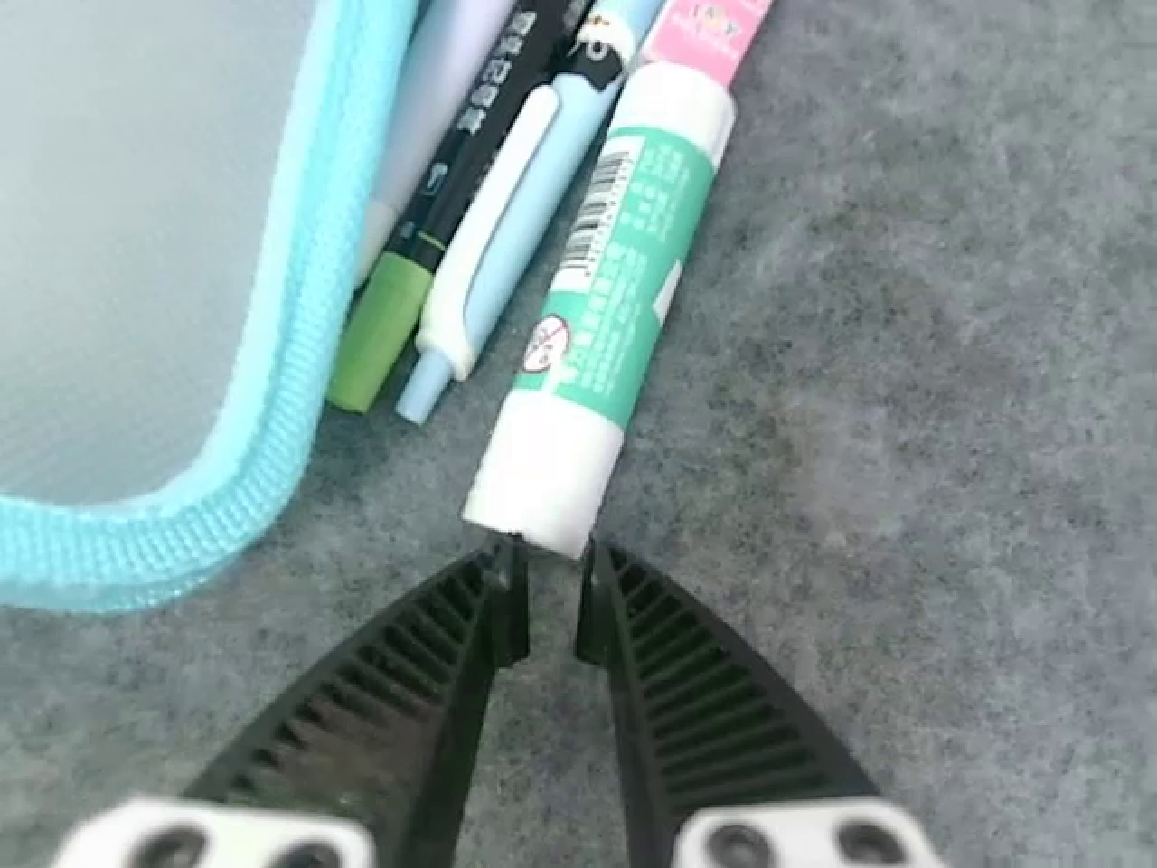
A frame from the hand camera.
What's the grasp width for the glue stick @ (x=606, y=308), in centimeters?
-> 2.0 cm
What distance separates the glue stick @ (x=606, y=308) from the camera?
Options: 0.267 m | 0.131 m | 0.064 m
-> 0.131 m
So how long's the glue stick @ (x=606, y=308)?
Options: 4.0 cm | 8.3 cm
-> 8.3 cm
